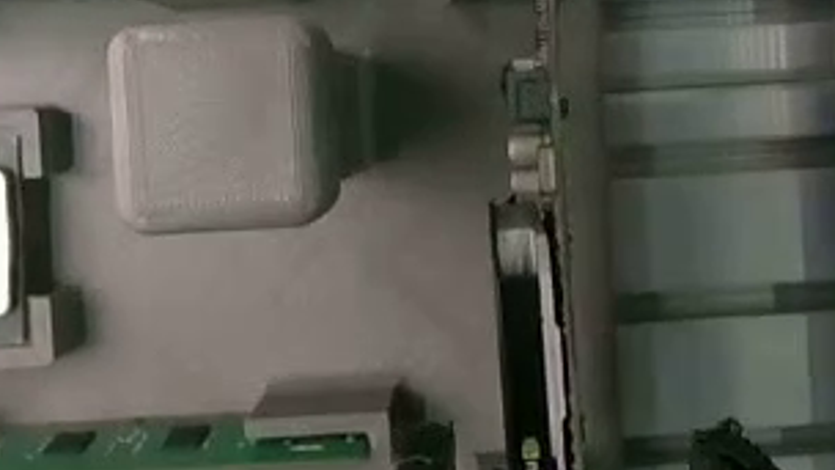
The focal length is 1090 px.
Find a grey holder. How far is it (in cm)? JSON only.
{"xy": [215, 127], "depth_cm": 14.5}
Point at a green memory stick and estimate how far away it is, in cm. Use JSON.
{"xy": [89, 449], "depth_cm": 26.8}
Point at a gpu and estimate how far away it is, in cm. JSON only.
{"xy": [536, 388], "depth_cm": 21.4}
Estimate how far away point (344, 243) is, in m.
0.287
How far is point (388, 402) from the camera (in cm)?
27.1
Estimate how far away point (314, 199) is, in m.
0.148
